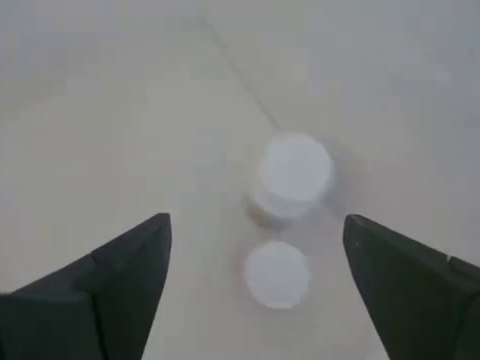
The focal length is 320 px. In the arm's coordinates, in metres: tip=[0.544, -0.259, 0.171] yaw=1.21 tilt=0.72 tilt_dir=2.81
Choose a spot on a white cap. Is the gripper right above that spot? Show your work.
White cap: pixel (278, 275)
Spot straight below the gripper: (249, 263)
Error right in the picture ≈ 0.017 m
Error up in the picture ≈ -0.006 m
Picture right, in the arm's axes = (cos(yaw), sin(yaw)) = (cos(1.21), sin(1.21)) = (0.353, 0.936)
Picture up, in the arm's axes = (-sin(yaw), cos(yaw)) = (-0.936, 0.353)
Move = error right × picture right + error up × picture up = 0.017 × (0.353, 0.936) + (-0.006) × (-0.936, 0.353) = (0.012, 0.014) m
Goal = tip + move = (0.544, -0.259) + (0.012, 0.014) = (0.556, -0.245) m
Distance to move = √(0.012² + 0.014²) = 0.018 m
Lined up (within 0.02 m)? 0.018 < 0.02, so yes
